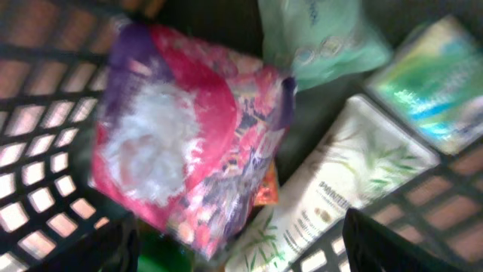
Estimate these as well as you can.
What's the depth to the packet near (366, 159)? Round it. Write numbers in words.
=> Eighteen centimetres
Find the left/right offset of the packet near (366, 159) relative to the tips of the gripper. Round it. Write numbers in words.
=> Nine centimetres to the right
